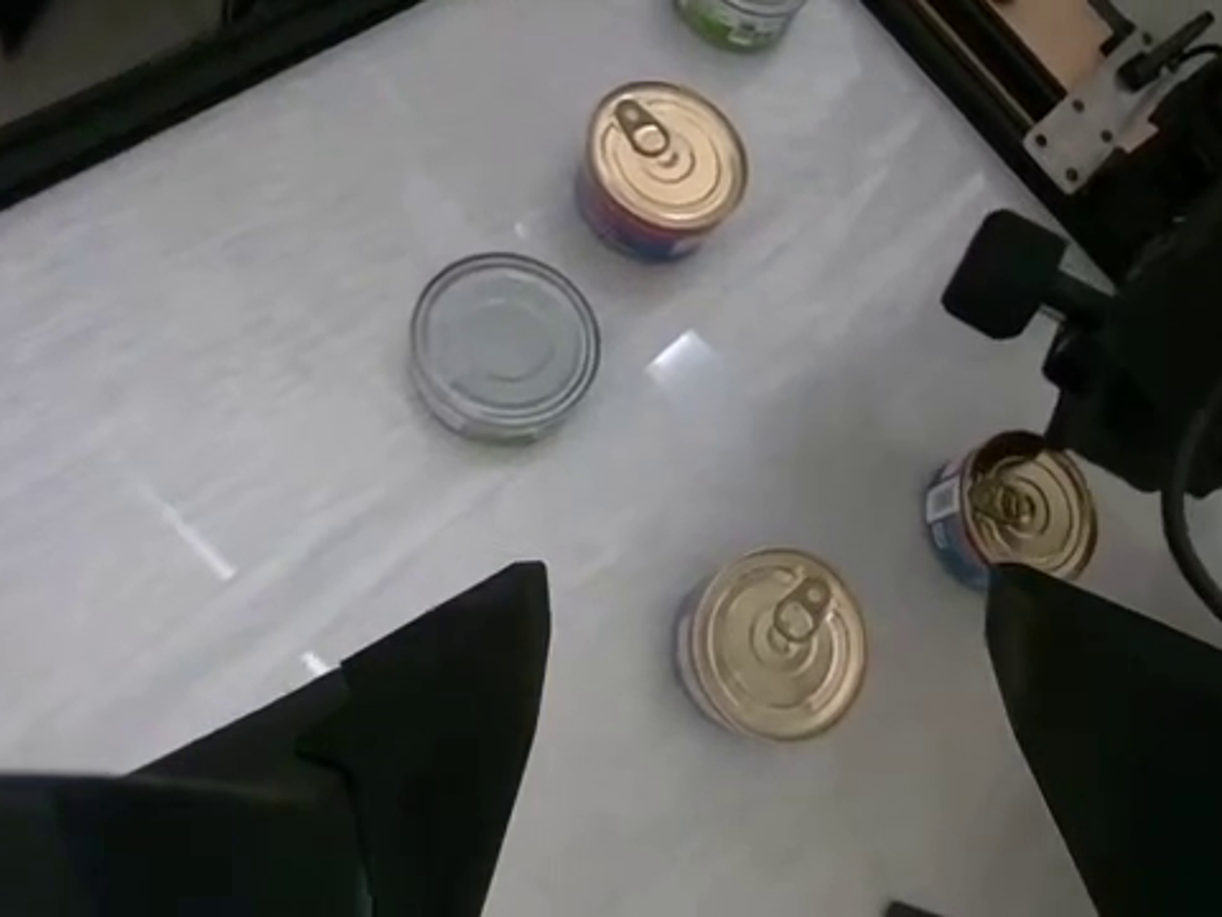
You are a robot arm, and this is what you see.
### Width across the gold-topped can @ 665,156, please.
About 3.4 in.

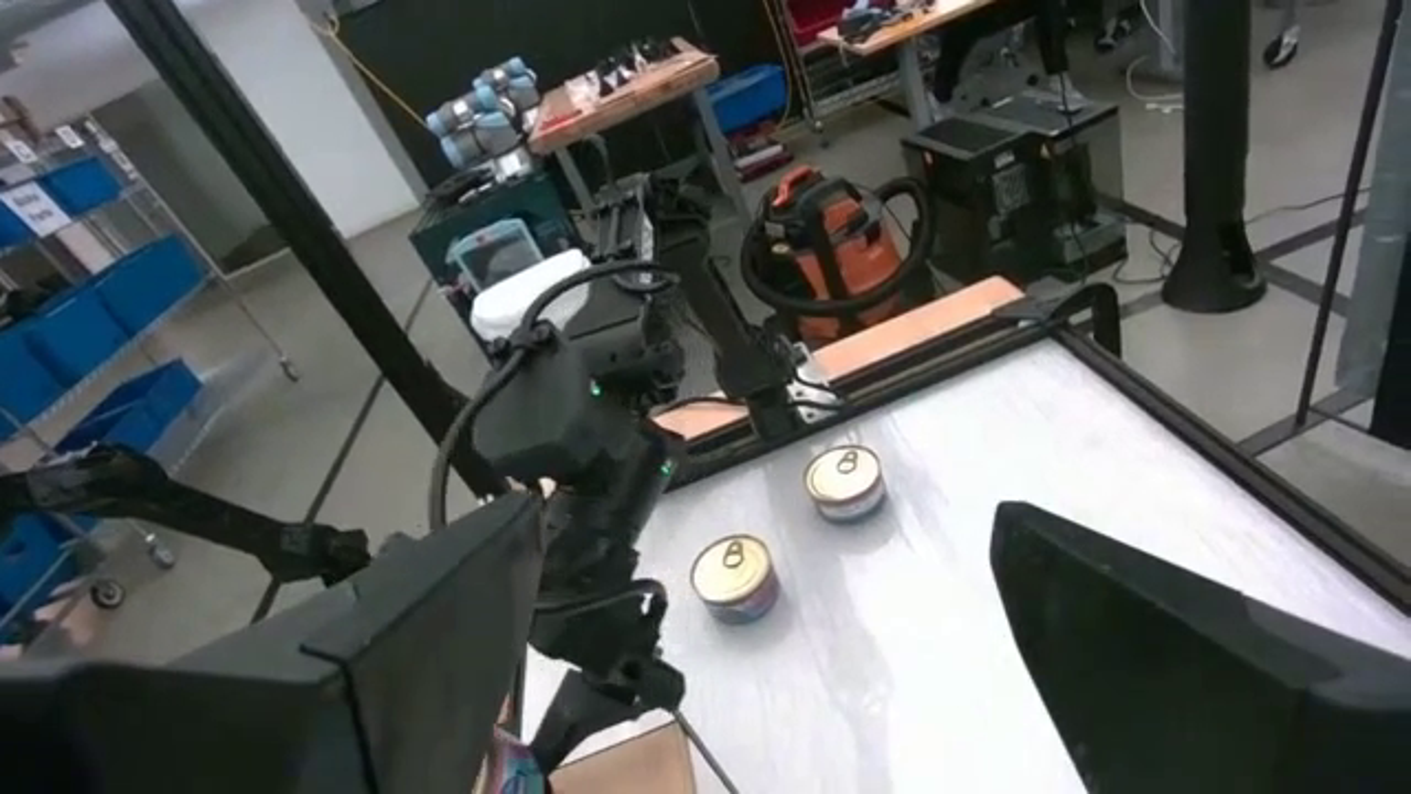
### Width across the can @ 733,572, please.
About 3.0 in.

